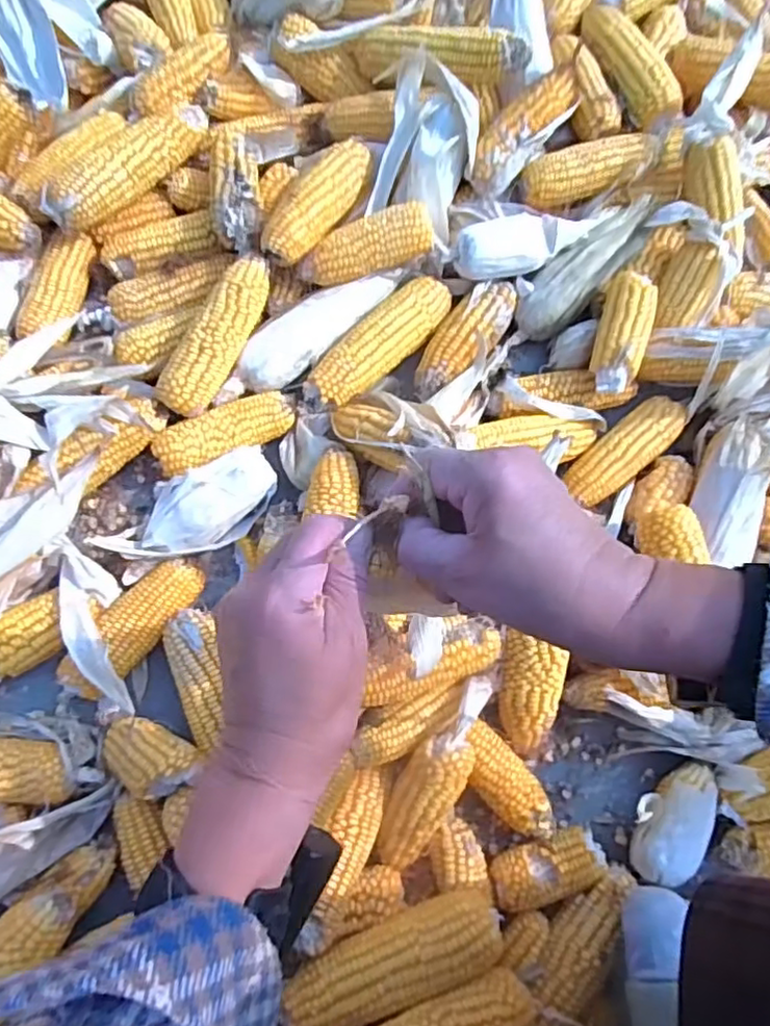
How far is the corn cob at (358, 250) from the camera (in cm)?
63.0
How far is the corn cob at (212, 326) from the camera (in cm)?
60.4
